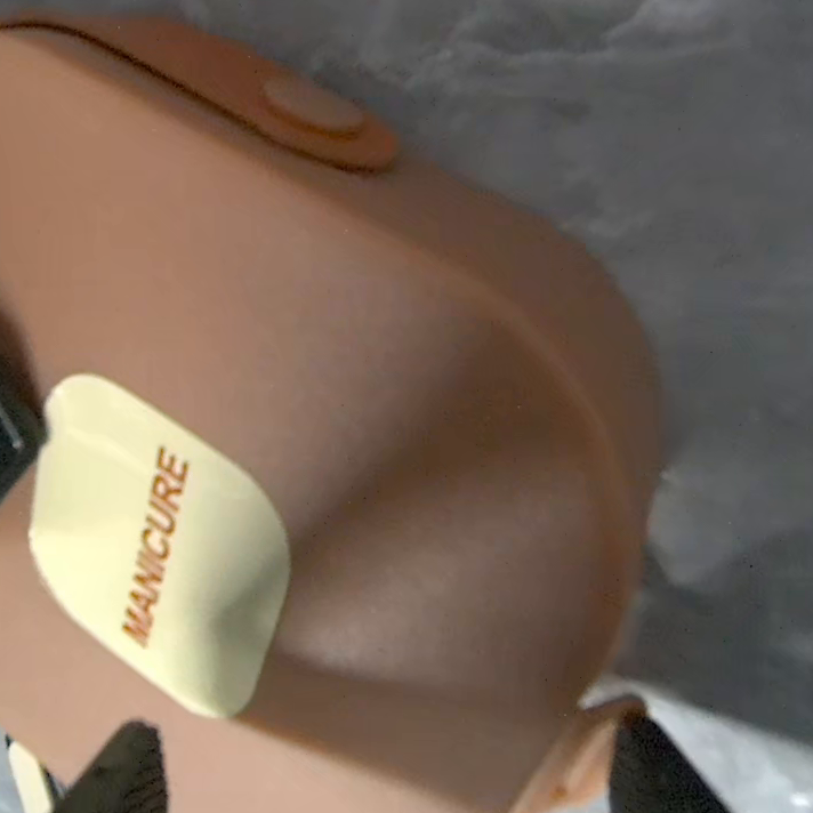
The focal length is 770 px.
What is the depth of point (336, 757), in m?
0.093
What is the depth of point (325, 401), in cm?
8.0
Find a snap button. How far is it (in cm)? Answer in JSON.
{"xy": [307, 111], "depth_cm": 8.6}
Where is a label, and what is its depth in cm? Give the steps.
Position in the image: (159, 542)
Endpoints: (40, 456), (273, 634)
Size in pixels = sqrt((273 - 40)^2 + (634 - 456)^2) = 293 px
Real size: about 3.8 cm
Distance from the camera = focal length * real size / size in pixels = 770 * 3.8 / 293 = 10.0 cm
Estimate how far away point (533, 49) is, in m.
0.087
